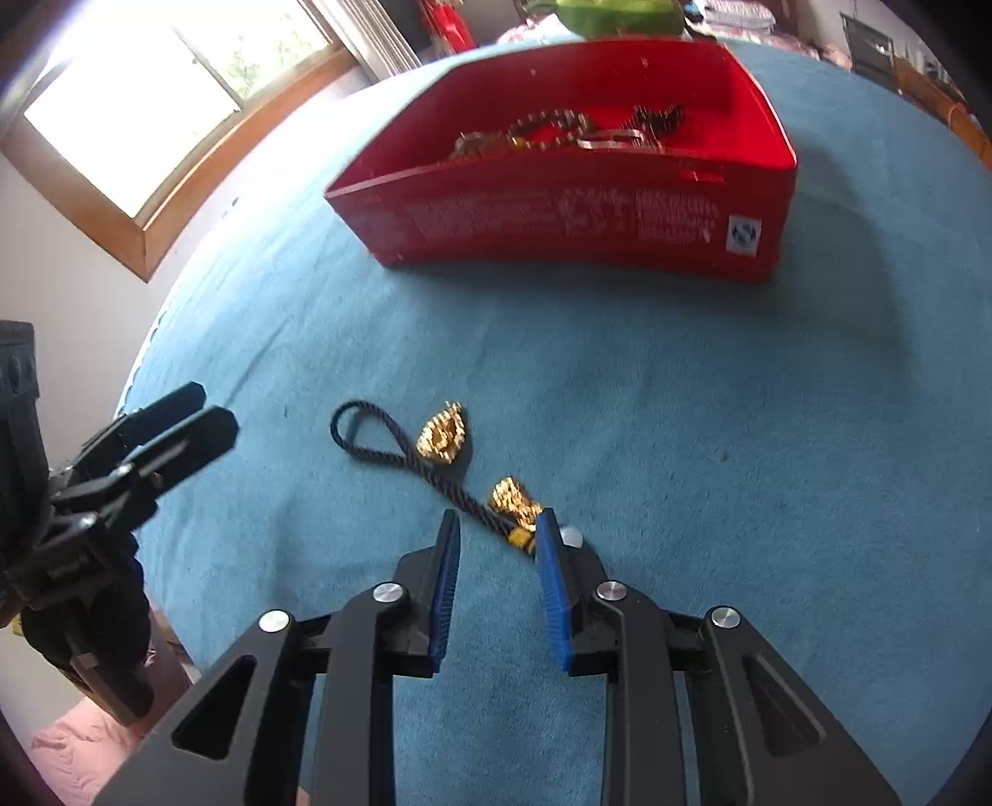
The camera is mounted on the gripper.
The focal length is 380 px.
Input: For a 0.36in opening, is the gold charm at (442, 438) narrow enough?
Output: no
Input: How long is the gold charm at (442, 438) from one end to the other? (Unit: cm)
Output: 2.9cm
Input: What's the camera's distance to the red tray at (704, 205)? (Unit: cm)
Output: 11.9cm
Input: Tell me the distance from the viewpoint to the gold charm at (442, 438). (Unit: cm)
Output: 16.9cm
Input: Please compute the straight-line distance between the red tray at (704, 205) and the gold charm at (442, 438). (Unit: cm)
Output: 15.3cm
